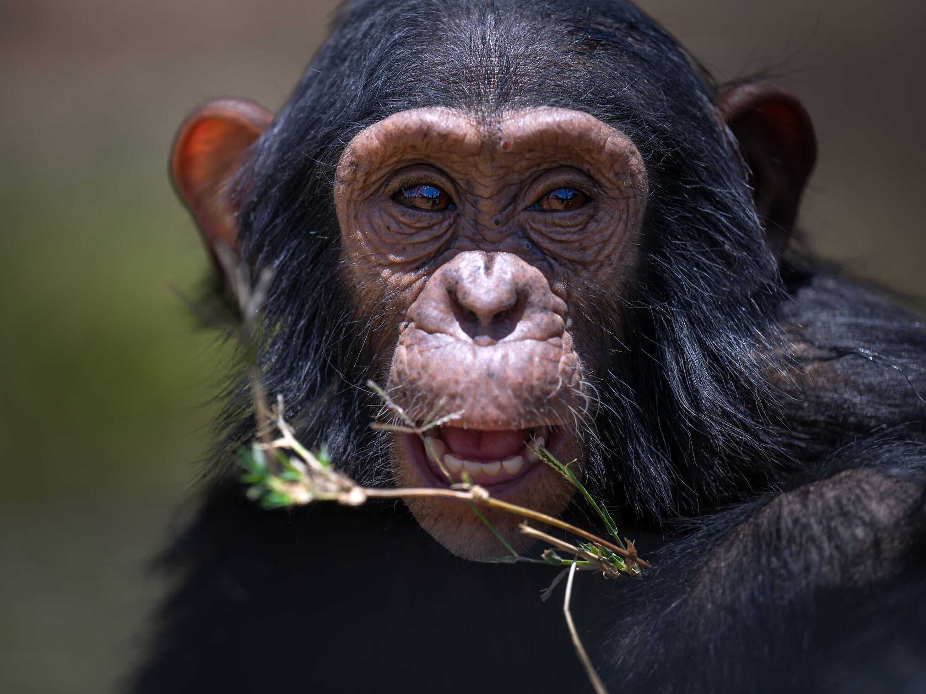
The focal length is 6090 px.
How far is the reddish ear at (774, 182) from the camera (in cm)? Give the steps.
Opposite edges: (718, 95), (780, 259)
Actual span ≈ 6.0 cm
Apparent span = √((780 - 718)² + (259 - 95)²) = 175 px
Distance from the camera = focal length × actual span / apparent span = 6090 × 6.0 / 175 = 208.8 cm
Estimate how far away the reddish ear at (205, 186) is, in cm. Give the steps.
Opposite edges: (257, 103), (211, 256)
Actual span ≈ 5.4 cm
Apparent span = √((257 - 211)² + (256 - 103)²) = 160 px
Distance from the camera = focal length × actual span / apparent span = 6090 × 5.4 / 160 = 205.5 cm
